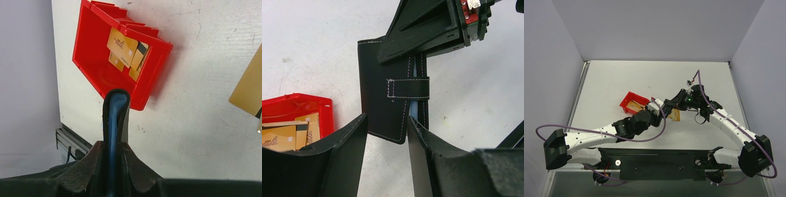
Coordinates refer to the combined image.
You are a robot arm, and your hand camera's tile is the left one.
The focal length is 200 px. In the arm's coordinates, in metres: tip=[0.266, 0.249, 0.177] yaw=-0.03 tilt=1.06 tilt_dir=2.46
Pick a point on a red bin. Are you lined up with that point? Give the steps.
Red bin: pixel (92, 55)
Going straight down, the gripper lands at: (227, 110)
Offset right in the picture ≈ -0.266 m
Offset up in the picture ≈ 0.065 m
Picture right, in the arm's axes = (cos(yaw), sin(yaw)) = (cos(-0.03), sin(-0.03)) = (1.000, -0.030)
Picture up, in the arm's axes = (-sin(yaw), cos(yaw)) = (0.030, 1.000)
Move = offset right × picture right + offset up × picture up = -0.266 × (1.000, -0.030) + 0.065 × (0.030, 1.000) = (-0.264, 0.073) m
Goal = tip + move = (0.266, 0.249) + (-0.264, 0.073) = (0.002, 0.322) m
Distance to move = √((-0.264)² + 0.073²) = 0.274 m
Lined up (within 0.02 m)? 0.274 ≥ 0.02, so no
